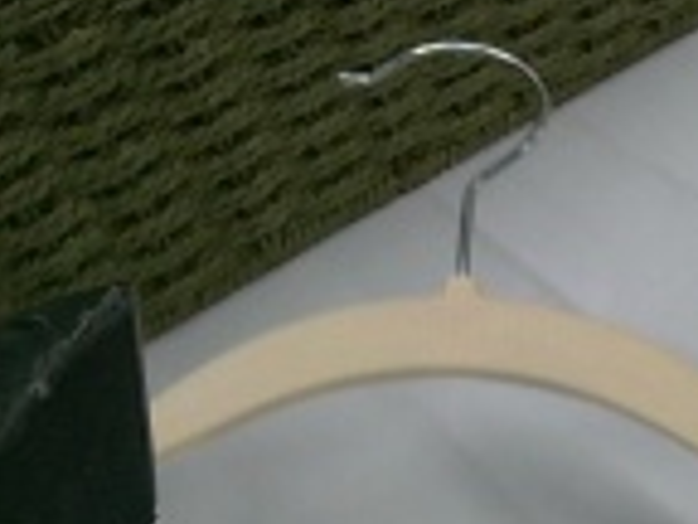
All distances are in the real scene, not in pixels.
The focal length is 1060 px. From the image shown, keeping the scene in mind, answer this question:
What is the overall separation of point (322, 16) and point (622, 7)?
0.11 m

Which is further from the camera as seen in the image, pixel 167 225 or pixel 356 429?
pixel 167 225

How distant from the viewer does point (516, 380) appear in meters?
0.20

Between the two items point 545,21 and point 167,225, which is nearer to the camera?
point 167,225

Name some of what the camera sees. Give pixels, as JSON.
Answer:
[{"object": "hanger", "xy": [496, 332]}]

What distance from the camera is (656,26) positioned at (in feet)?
1.13

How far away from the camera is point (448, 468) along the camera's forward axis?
25.2cm

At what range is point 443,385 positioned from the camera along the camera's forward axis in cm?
27.1

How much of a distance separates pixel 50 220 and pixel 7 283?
0.066ft

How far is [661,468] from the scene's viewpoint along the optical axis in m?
0.23

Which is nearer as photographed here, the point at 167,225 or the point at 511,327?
the point at 511,327

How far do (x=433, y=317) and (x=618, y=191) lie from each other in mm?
123

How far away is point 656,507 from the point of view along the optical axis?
0.749 feet

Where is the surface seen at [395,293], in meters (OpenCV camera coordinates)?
(0.014, 0.009, 0.302)

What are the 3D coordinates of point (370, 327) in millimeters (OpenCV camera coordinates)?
(5, 13, 209)

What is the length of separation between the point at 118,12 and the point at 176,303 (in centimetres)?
8.7

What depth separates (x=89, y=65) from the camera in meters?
0.26

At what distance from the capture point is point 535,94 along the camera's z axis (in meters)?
0.34
